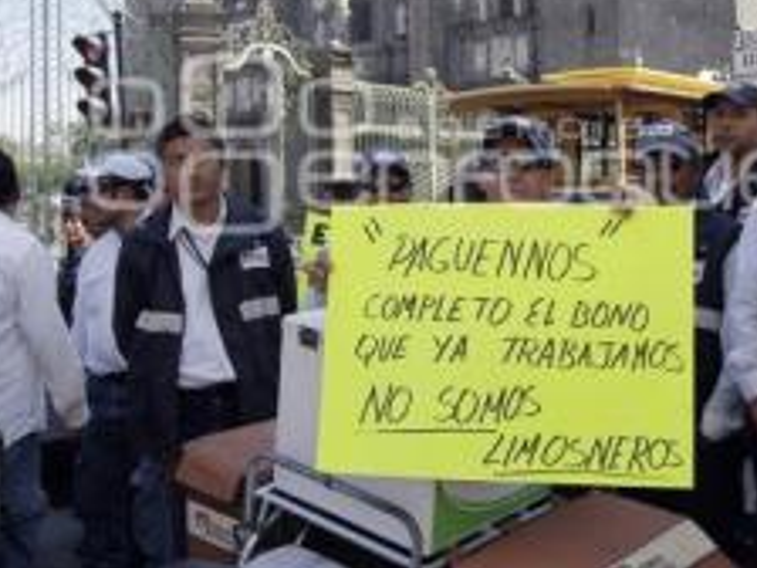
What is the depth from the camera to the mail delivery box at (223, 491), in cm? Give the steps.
Edges: (238, 427), (221, 560)
True size parallel to the image plane ~ 35.1 cm
Size in pixels = sqrt((238 - 221)**2 + (560 - 427)**2) = 134 px
Focal length ~ 1190 px
Distance from the camera = focal length * true size / size in pixels = 1190 * 35.1 / 134 = 311.7 cm
